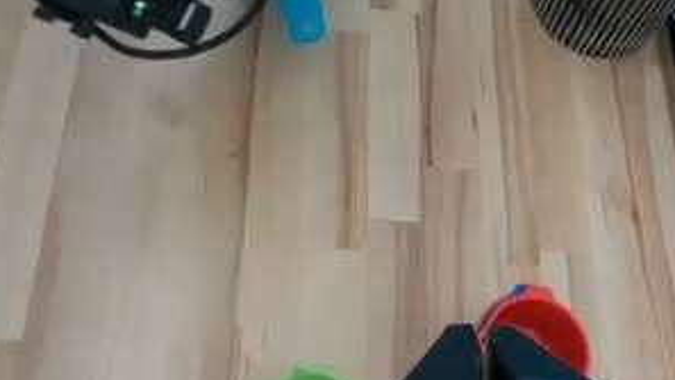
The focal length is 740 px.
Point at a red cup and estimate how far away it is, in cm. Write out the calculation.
Position in the image: (528, 310)
Edges: (486, 311), (586, 336)
Size in the image = √((586 - 486)² + (336 - 311)²) = 103 px
Real size ≈ 7.0 cm
Distance from the camera = focal length × real size / size in the image = 740 × 7.0 / 103 = 50.3 cm
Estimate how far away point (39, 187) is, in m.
0.532
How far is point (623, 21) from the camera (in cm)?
64.1
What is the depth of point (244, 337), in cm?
51.9
